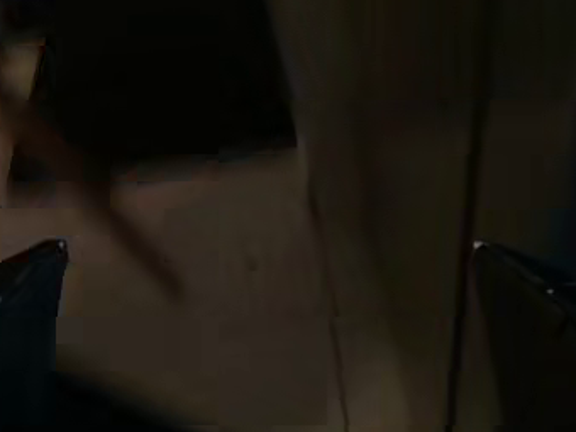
[request] In three-dimensional space, how far apart are the spot at (187, 290) and the spot at (275, 332)?
[reply] Taking depth into account, the spot at (187, 290) and the spot at (275, 332) are 14.8cm apart.
[request] what depth is the spot at (383, 402) at
[reply] The depth of the spot at (383, 402) is 82.7cm.
[request] What is the depth value of the spot at (190, 370)?
[reply] By my estimate, the spot at (190, 370) is 88.3cm from the camera.
[request] Answer this for the image: the spot at (12, 290) closer to the camera than the spot at (332, 387)? Answer yes or no.
[reply] yes
[request] In this picture, how far from the camera is the spot at (275, 332)?
[reply] Along the camera's viewing axis, the spot at (275, 332) is 89.5cm out.
[request] What's the camera's distance to the spot at (187, 290)?
[reply] The camera sees the spot at (187, 290) at a depth of 95.8cm.
[request] Estimate the distance from the camera to the spot at (517, 326).
[reply] The distance from the camera to the spot at (517, 326) comes out to 10.0cm.
